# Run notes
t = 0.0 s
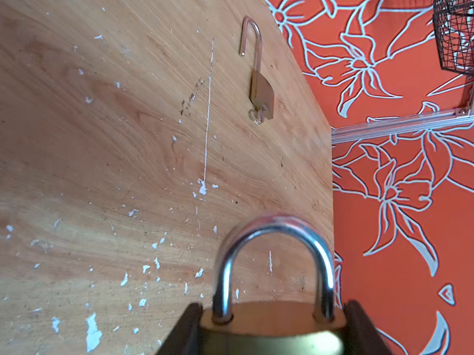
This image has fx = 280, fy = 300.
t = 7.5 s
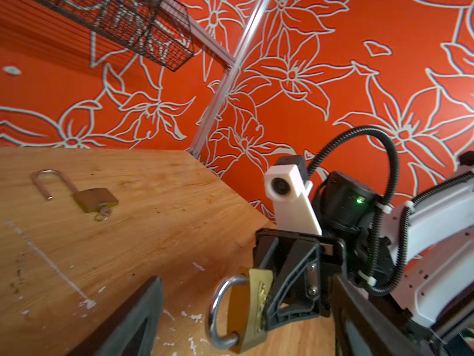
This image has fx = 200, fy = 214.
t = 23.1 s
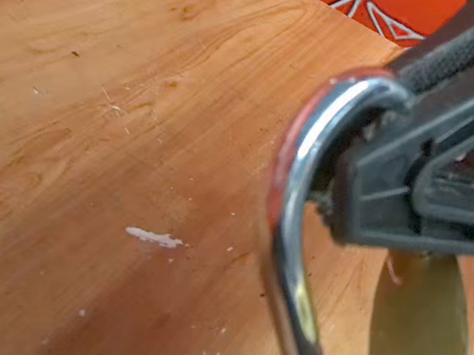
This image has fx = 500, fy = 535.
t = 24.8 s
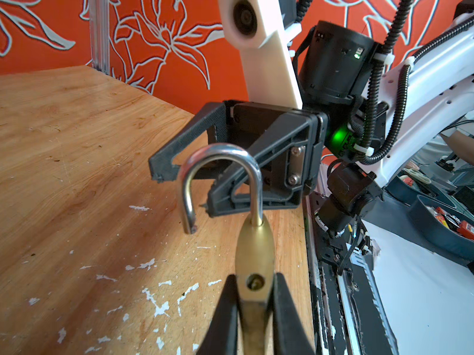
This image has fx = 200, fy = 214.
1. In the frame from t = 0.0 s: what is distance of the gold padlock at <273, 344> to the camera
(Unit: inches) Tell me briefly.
Depth: 3.0 inches.
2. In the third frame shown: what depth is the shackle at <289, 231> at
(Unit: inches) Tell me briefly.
The depth is 2.7 inches.
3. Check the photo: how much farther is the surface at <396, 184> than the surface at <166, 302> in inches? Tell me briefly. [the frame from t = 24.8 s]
The surface at <396, 184> is 16.0 inches farther back.
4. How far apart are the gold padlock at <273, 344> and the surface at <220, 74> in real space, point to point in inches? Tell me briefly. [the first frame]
I get 12.3 inches.
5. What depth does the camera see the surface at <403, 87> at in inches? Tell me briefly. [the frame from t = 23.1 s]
Roughly 3.1 inches from the viewpoint.
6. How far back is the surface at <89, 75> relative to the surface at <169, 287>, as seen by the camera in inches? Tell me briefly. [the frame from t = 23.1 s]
About 4.1 inches.
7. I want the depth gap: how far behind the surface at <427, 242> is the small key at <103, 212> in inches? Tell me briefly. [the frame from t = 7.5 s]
Looks like 4.5 inches.
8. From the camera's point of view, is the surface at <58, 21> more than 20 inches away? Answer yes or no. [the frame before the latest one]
No
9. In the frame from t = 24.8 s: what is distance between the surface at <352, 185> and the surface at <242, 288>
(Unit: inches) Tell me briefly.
Just about 13.1 inches.
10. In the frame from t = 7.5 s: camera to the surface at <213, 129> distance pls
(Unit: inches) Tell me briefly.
About 35.3 inches.
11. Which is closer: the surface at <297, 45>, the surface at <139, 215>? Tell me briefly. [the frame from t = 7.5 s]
The surface at <139, 215> is nearer the lens.
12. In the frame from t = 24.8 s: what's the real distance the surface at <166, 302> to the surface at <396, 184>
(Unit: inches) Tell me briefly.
About 30.1 inches.
